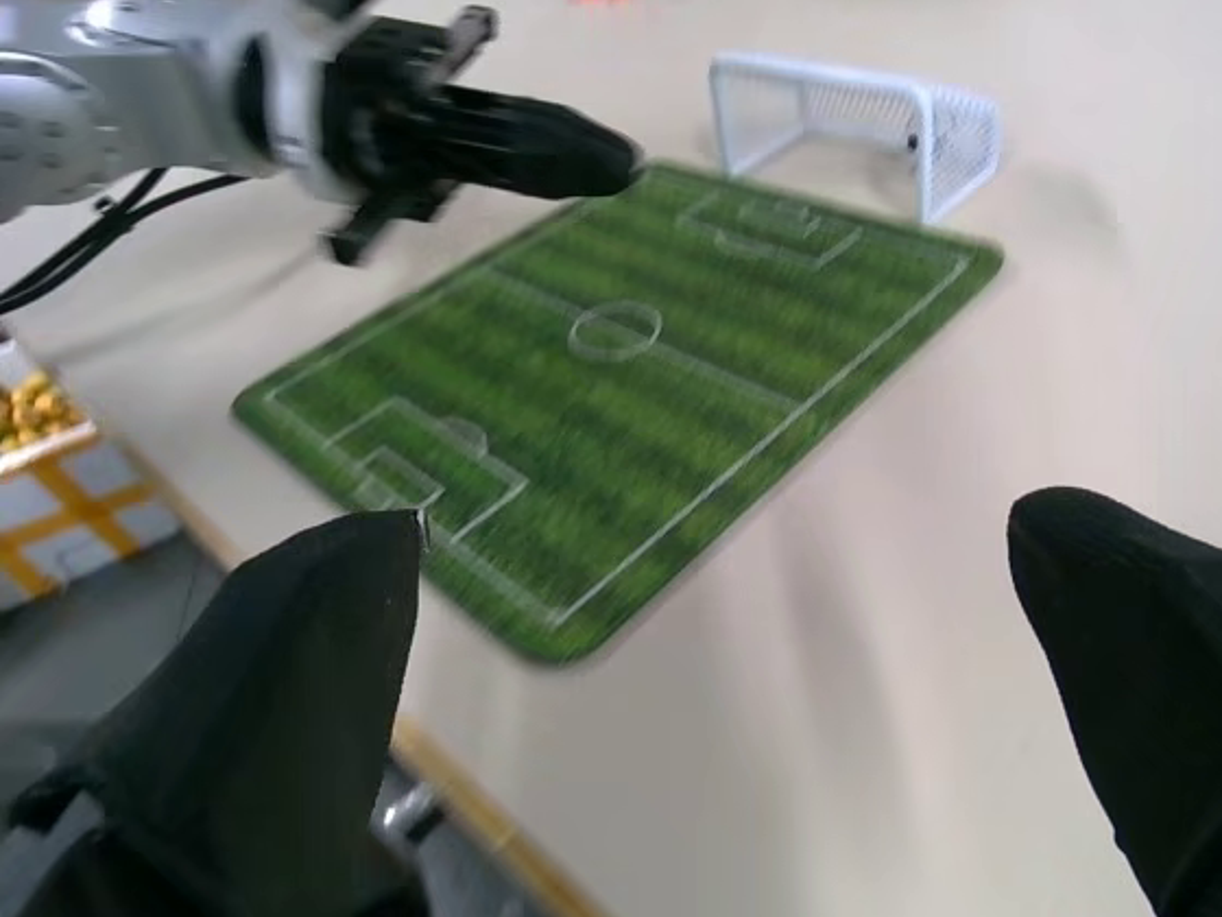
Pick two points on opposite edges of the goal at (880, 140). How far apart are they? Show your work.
True size ≈ 13.1 cm
Opposite edges: (712, 100), (996, 168)
Size in the image = sqrt((996 - 712)^2 + (168 - 100)^2) = 292 px
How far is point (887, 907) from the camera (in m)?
0.168
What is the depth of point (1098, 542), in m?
0.083
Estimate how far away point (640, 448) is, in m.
0.279
